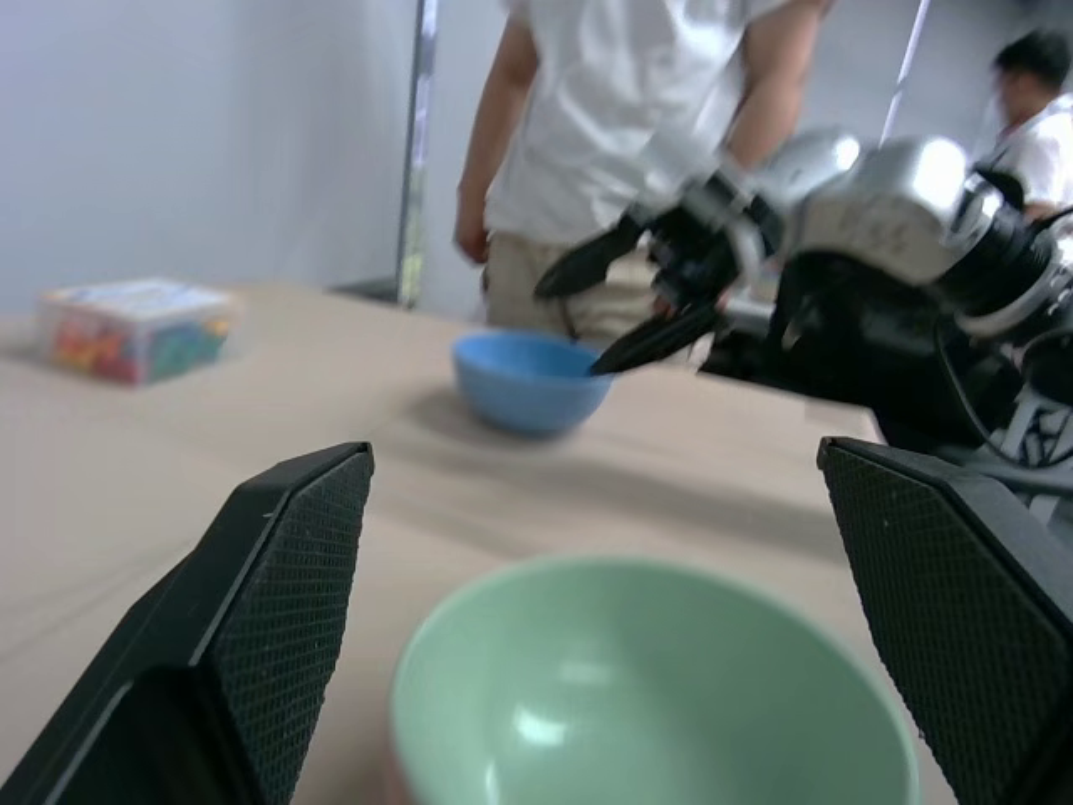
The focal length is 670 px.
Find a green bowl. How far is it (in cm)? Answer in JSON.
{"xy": [567, 680], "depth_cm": 25.4}
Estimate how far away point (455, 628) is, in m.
0.23
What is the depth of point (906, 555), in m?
0.08
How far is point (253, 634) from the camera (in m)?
0.06
